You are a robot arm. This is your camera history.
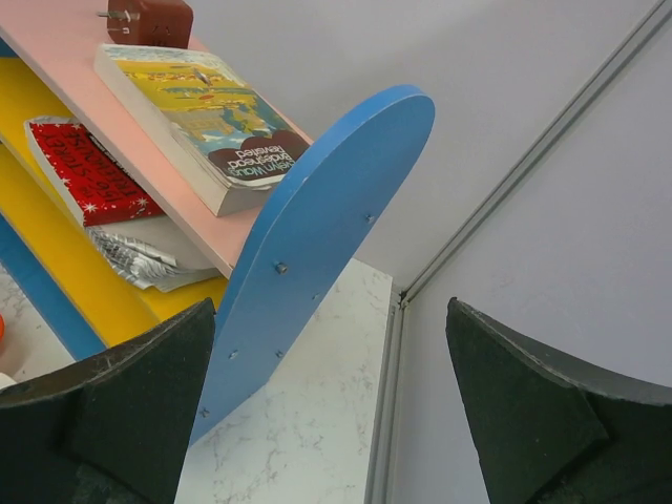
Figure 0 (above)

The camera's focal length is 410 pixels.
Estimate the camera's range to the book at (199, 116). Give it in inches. 13.3 inches
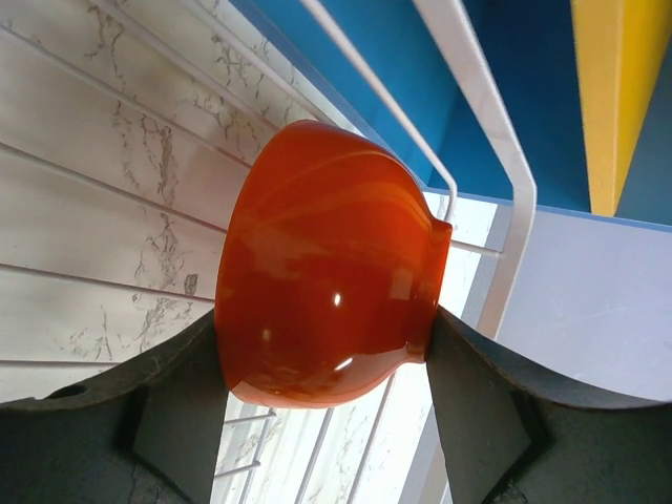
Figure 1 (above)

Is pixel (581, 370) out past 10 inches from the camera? yes
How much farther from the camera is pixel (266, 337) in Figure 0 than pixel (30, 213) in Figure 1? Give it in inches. 11.9 inches
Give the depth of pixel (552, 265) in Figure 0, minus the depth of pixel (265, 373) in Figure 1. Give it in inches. 18.6 inches
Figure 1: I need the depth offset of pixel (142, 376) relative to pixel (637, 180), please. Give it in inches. -6.8 inches
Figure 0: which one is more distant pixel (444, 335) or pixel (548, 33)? pixel (444, 335)
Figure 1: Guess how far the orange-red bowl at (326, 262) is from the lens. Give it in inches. 4.3 inches
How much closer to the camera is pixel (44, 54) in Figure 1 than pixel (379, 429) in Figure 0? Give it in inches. 23.7 inches
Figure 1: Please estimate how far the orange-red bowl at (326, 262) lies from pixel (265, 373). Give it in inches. 1.4 inches
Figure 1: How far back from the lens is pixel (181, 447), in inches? 3.6 inches
